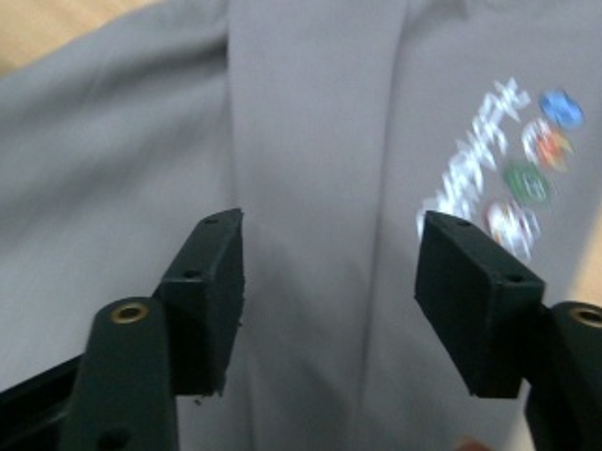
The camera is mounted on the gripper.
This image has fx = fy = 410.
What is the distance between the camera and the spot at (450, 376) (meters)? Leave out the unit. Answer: 0.103
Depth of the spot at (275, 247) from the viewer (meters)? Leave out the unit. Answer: 0.123
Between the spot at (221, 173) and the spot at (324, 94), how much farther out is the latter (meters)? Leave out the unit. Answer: 0.023
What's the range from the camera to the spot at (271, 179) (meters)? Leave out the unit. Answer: 0.140
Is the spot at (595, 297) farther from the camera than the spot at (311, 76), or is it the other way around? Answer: spot at (311, 76)
